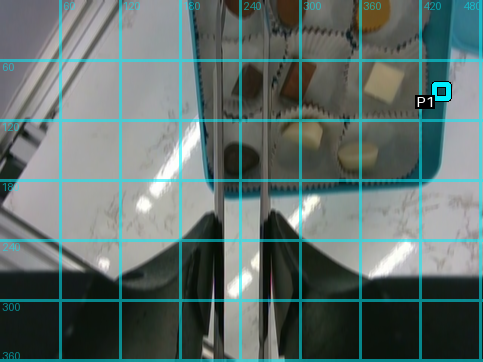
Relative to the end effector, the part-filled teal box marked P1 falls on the right.
